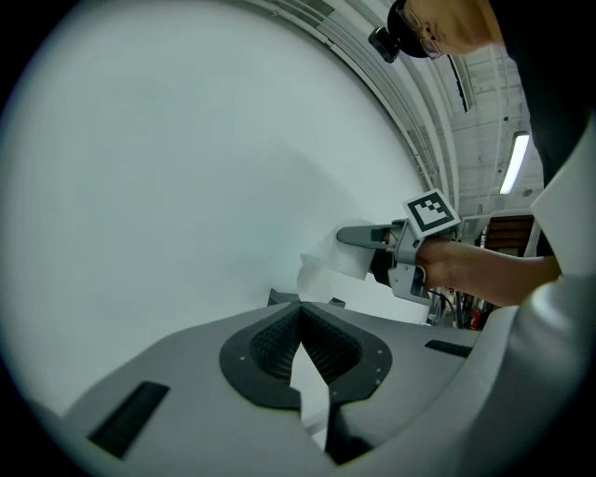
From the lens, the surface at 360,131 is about 56 cm away.
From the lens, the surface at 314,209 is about 38 cm away.
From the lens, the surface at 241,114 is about 26 cm away.
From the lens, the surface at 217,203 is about 25 cm away.
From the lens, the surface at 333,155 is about 43 cm away.
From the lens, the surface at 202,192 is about 23 cm away.
